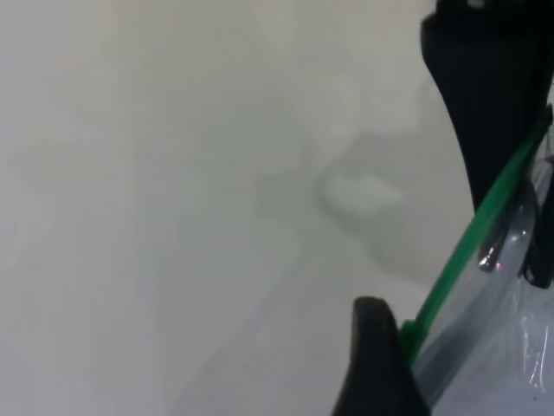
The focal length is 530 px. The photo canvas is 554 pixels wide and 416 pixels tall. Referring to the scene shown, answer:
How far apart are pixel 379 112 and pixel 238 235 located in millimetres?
100

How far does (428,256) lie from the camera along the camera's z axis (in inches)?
9.98

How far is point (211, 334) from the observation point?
0.905ft

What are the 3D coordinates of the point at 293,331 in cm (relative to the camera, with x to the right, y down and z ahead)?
(0.5, 5.8, 26.3)

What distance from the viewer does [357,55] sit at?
0.30m

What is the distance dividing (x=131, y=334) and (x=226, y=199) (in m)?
0.09

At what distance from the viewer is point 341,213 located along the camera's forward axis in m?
0.27

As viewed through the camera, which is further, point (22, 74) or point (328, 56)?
point (22, 74)

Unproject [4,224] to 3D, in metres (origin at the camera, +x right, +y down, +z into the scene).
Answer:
(-0.176, 0.006, 0.340)

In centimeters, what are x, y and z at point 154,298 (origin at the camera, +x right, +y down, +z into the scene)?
(-7.0, 4.6, 29.2)

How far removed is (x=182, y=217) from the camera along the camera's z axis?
30.1cm

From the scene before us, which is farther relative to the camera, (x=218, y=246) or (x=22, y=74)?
(x=22, y=74)

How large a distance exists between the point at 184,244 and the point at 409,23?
0.17 metres

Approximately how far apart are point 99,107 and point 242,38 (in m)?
0.10

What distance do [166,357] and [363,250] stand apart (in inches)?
4.64

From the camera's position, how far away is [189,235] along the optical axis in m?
0.30

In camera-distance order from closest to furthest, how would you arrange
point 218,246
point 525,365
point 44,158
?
1. point 525,365
2. point 218,246
3. point 44,158

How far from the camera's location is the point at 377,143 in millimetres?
277

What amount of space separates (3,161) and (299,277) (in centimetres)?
22.3

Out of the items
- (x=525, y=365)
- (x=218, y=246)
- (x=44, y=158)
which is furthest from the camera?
(x=44, y=158)

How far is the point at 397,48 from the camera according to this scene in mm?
289

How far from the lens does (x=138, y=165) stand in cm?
32.0

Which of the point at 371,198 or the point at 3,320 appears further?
the point at 3,320
